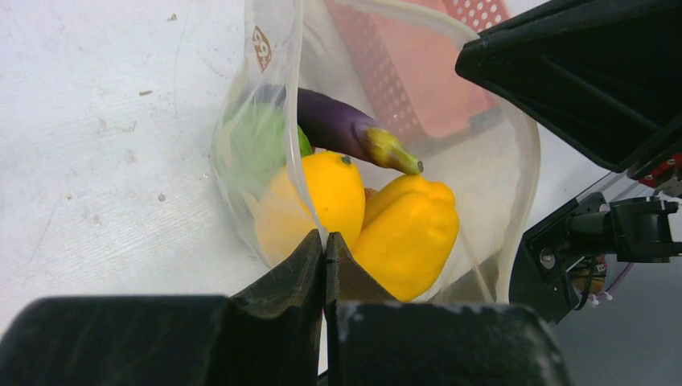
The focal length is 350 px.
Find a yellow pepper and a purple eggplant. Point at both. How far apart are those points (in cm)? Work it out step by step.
Yellow pepper: pixel (404, 245), depth ≈ 21.4 cm
Purple eggplant: pixel (339, 129), depth ≈ 24.4 cm
Gap in the image plane ≈ 8.7 cm
Depth gap = 24.4 - 21.4 = 3.0 cm
Distance = √(gap in the image plane² + depth gap²) = √(8.7² + 3.0²) = 9.2 cm
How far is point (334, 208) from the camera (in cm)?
20.0
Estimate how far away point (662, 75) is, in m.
0.112
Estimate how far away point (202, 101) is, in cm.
37.2
